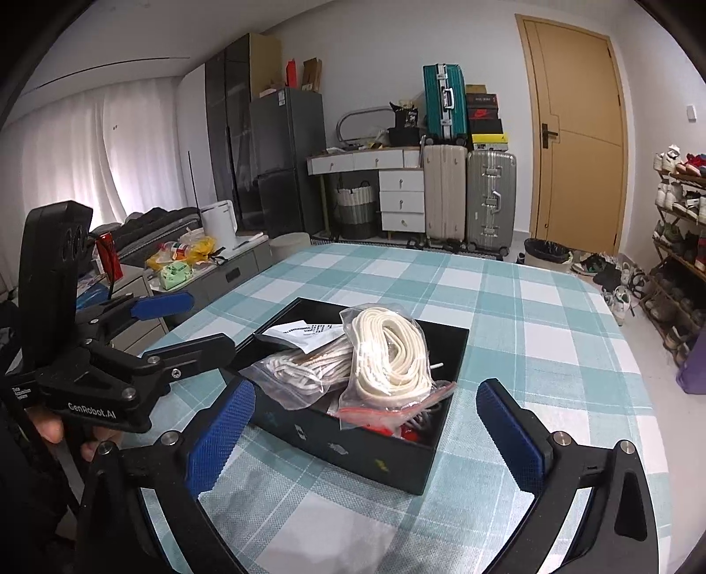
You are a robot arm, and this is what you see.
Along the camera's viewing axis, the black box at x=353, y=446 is 0.16 metres out.
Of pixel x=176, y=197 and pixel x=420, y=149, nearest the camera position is pixel x=420, y=149.
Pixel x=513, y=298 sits 0.39 metres from the camera.
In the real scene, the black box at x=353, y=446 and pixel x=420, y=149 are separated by 1.96 metres, point to point.
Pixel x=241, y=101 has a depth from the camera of 1.89 metres.
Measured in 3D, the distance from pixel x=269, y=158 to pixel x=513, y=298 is 2.44 metres.
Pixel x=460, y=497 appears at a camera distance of 0.15 metres.
